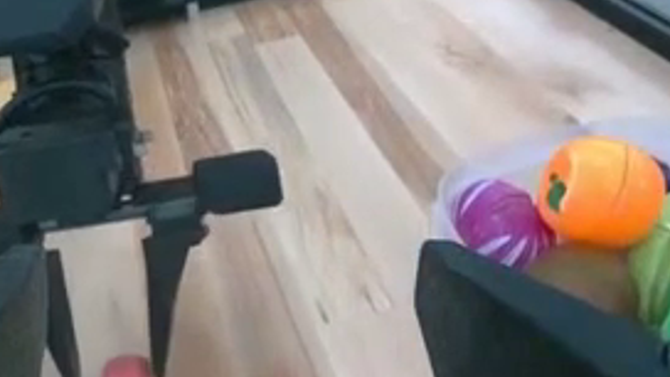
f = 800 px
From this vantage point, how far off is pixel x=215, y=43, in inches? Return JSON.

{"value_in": 28.9}

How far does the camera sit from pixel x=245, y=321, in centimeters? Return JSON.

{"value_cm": 44.3}

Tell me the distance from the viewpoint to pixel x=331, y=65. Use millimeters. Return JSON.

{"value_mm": 677}

